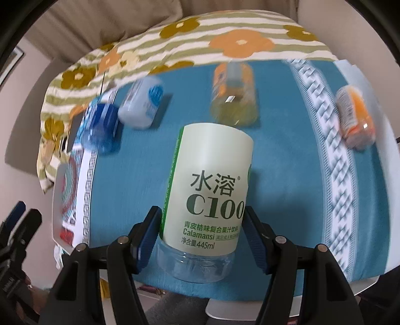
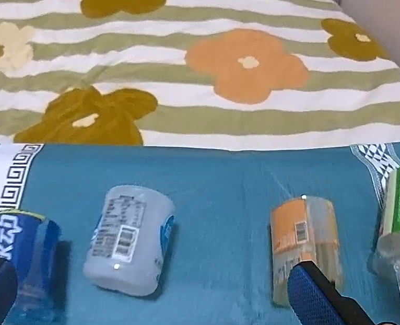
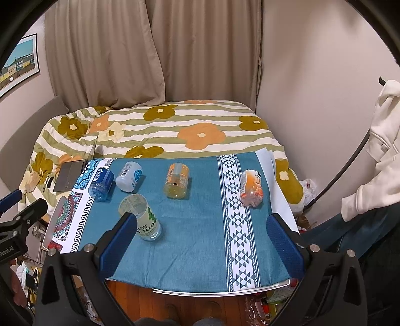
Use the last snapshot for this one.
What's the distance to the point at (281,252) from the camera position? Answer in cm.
about 8.5 centimetres
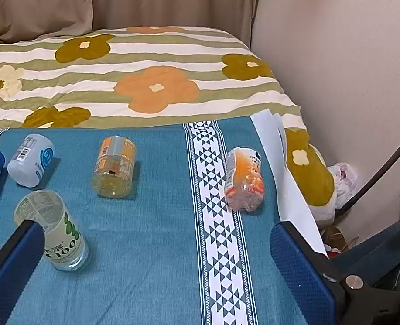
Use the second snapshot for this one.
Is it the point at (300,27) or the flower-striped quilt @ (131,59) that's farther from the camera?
the point at (300,27)
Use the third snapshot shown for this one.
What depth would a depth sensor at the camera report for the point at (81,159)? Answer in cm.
about 83.2 centimetres
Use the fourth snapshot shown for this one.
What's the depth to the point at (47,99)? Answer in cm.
about 82.6 centimetres
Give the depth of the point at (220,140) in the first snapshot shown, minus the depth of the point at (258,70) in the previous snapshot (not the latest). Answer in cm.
-102.6 centimetres
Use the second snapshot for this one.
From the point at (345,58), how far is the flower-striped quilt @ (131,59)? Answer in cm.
about 56.5 centimetres
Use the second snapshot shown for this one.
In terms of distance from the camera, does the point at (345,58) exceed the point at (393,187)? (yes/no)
yes
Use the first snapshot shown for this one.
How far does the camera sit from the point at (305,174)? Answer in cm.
about 16.5 centimetres
